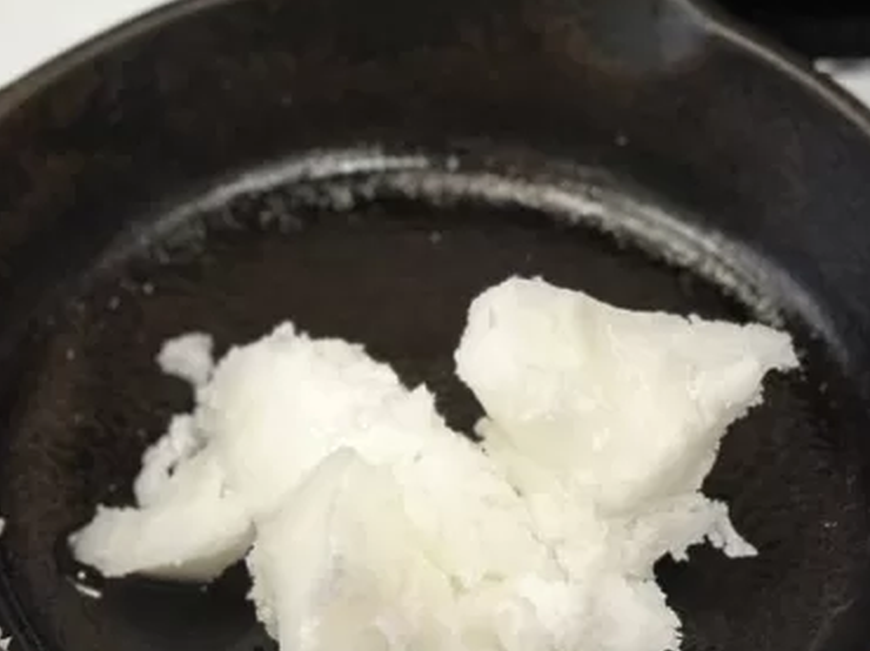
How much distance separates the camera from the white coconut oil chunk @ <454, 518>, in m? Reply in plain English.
Looking through the camera, the white coconut oil chunk @ <454, 518> is about 0.43 meters away.

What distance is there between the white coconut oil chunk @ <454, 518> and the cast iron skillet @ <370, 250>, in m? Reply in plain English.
distance from the white coconut oil chunk @ <454, 518> to the cast iron skillet @ <370, 250> is roughly 0.07 meters

